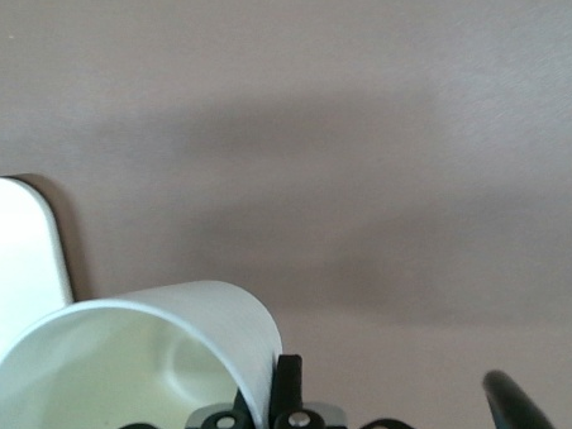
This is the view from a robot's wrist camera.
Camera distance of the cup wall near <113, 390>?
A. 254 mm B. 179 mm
B
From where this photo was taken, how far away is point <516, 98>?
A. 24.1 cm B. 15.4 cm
A
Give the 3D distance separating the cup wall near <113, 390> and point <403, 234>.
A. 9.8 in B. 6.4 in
B
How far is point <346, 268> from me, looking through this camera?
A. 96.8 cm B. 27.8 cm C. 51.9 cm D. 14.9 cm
B
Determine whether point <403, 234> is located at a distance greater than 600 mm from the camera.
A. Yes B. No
B
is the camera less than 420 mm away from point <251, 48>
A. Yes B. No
A
